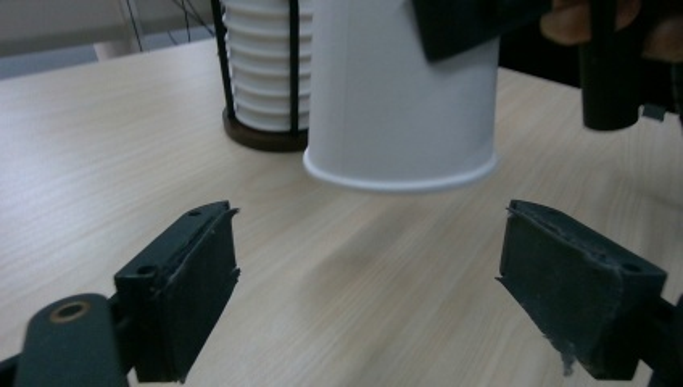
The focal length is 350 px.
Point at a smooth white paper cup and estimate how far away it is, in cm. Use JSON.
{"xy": [405, 108], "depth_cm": 12.1}
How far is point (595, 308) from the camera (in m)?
0.067
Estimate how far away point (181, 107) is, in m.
0.343
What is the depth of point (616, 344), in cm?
6.5
